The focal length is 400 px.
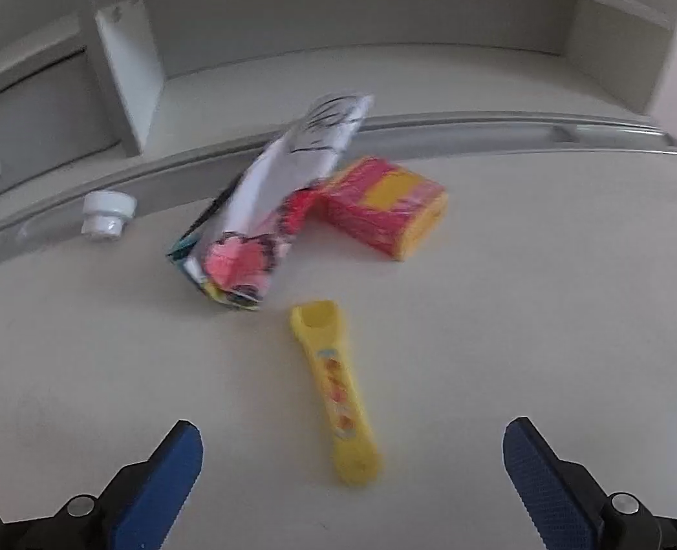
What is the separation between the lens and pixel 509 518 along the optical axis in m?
0.111

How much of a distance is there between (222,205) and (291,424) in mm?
100

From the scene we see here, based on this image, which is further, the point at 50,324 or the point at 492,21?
the point at 492,21

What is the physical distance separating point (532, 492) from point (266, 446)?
0.298 ft

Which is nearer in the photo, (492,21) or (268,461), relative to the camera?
(268,461)

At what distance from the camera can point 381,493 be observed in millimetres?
120

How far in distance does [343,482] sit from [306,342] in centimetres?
5.3

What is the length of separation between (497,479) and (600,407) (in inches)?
2.30

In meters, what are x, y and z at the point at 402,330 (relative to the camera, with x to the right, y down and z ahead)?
(0.026, 0.023, 0.160)

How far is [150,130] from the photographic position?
27.0 centimetres

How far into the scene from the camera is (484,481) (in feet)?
0.395

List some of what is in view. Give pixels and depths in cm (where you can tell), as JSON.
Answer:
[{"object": "yellow wrapper", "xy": [339, 393], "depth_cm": 13.4}, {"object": "white desk", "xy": [540, 296], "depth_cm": 17.0}, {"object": "drawer", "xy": [3, 154]}, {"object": "small white cap", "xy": [107, 212], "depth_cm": 18.1}]

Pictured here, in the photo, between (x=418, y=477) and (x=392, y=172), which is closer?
(x=418, y=477)

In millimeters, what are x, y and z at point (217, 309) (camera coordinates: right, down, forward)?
(-53, 14, 168)

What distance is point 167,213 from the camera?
0.209 metres

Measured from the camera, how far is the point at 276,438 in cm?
13.3

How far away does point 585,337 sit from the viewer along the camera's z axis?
15.6cm

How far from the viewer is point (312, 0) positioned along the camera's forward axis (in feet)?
1.028
